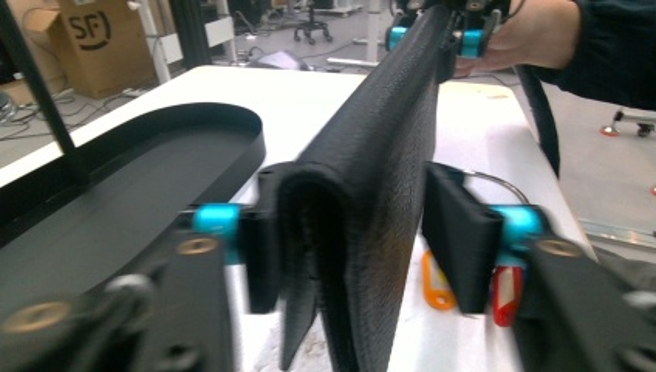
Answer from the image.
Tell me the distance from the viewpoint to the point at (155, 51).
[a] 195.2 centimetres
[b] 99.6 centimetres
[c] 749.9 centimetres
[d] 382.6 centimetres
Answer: a
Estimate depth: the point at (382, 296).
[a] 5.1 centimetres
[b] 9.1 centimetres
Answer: b
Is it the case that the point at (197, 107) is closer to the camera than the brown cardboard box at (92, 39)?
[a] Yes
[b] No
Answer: a
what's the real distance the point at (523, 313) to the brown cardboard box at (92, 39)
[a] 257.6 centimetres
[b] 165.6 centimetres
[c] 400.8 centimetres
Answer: a
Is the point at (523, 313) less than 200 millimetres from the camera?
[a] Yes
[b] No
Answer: a
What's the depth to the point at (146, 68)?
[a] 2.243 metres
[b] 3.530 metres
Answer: a
